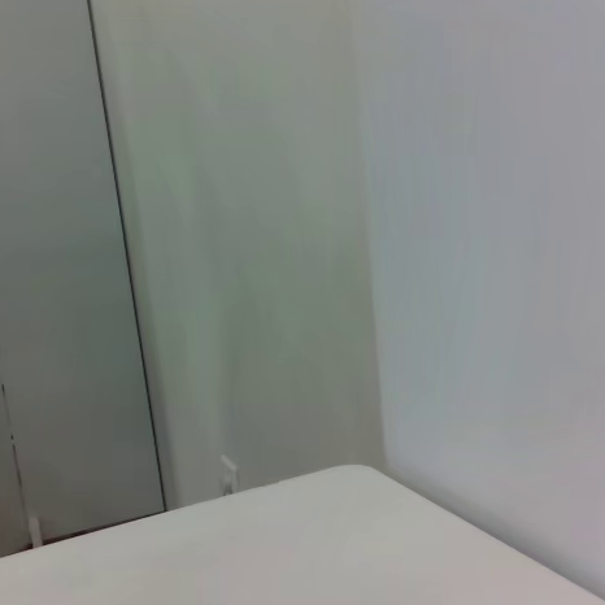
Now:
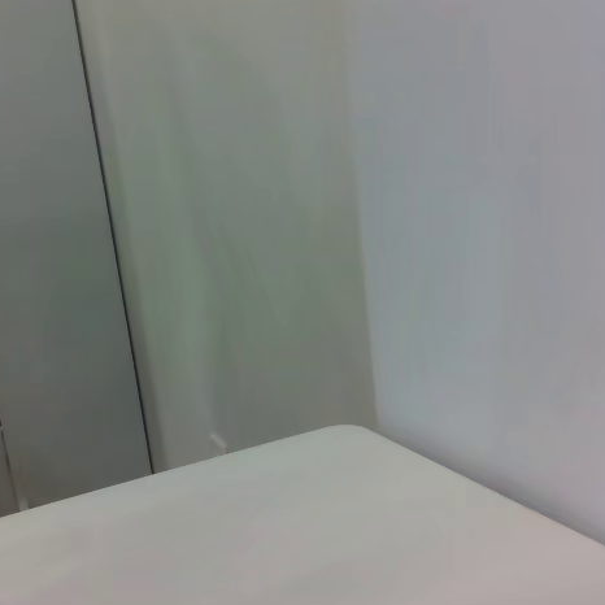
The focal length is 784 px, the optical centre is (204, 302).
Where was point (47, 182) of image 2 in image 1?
[63, 203]
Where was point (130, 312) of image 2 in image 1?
[143, 332]
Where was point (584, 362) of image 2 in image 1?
[587, 423]
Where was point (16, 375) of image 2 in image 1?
[29, 393]
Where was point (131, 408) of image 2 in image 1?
[142, 427]
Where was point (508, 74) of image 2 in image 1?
[515, 139]
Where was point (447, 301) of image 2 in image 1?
[454, 352]
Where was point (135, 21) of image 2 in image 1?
[153, 50]
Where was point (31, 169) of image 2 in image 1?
[48, 190]
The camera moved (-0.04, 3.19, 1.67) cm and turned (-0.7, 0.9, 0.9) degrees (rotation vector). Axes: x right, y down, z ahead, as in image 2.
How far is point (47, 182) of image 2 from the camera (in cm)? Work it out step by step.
Same point in image 1: (63, 203)
Lens distortion: small
With the camera's turn undone = (63, 203) rotated by (0.7, -0.9, -0.9) degrees = (48, 195)
Disparity in y = 195 - 182 = 13 px
Pixels from centre = 195 - 302 = -107 px
Depth = (focal length · move down - pixels from centre · move ahead) / disparity = (784 · 3.19 - (-107) · 1.67) / 13 = (2500.96 - (-178.69)) / 13 = 2679.65 / 13 = 206.1 cm
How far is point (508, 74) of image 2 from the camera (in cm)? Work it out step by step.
Same point in image 1: (515, 139)
Lens distortion: small
With the camera's turn undone = (515, 139) rotated by (0.7, -0.9, -0.9) degrees = (499, 125)
Disparity in y = 125 - 74 = 51 px
Pixels from centre = 125 - 302 = -177 px
Depth = (focal length · move down - pixels from centre · move ahead) / disparity = (784 · 3.19 - (-177) · 1.67) / 51 = (2500.96 - (-295.59)) / 51 = 2796.55 / 51 = 54.8 cm
